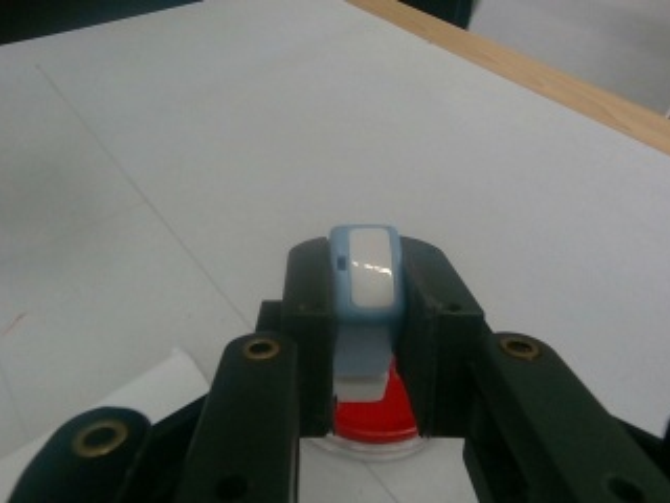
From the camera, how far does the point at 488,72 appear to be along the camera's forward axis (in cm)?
38.3

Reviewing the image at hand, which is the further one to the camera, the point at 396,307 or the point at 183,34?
the point at 183,34

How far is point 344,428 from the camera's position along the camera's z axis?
16.1cm

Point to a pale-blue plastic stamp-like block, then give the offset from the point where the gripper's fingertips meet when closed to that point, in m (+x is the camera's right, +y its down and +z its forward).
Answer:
(363,275), offset (0.000, -0.002, -0.022)

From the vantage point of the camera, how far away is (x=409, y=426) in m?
0.16

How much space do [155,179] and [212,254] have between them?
71mm

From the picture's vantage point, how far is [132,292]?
21.1 cm

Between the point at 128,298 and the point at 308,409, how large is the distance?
160mm

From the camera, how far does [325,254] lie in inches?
3.77

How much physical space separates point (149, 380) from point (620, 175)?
0.30 m

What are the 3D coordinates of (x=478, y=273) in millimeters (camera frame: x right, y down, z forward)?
(73, 11, 233)

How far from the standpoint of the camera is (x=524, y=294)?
0.23m

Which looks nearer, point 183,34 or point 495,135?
point 495,135

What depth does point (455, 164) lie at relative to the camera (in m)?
0.29

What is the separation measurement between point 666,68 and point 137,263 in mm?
1598

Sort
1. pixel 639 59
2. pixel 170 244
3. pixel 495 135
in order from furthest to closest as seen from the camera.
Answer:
pixel 639 59, pixel 495 135, pixel 170 244

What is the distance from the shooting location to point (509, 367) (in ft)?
0.22

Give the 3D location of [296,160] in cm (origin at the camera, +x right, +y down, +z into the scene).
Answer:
(-2.5, -5.7, 28.6)
